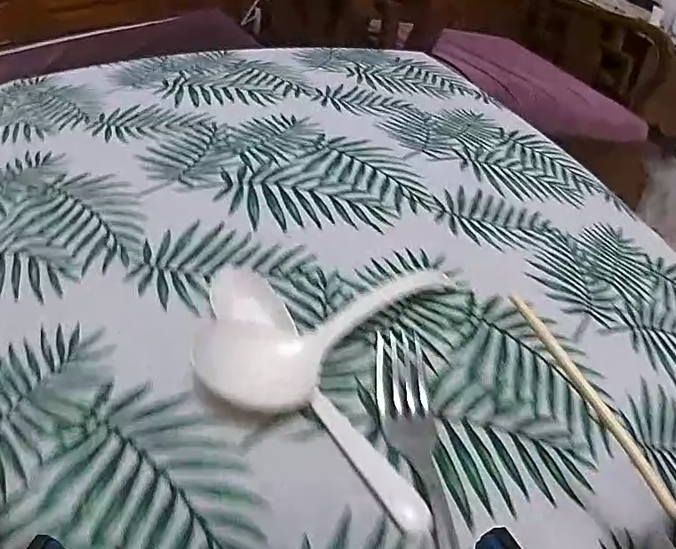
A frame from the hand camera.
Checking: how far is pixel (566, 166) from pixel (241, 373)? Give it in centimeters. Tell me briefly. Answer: My estimate is 42.1 centimeters.
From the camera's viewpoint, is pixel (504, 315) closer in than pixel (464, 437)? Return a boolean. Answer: false
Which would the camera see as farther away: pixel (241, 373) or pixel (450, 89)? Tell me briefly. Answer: Pixel (450, 89) is the more distant one.
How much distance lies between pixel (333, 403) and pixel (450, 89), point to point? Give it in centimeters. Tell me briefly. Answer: The distance is about 49.2 centimeters.
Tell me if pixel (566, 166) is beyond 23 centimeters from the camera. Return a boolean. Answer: true
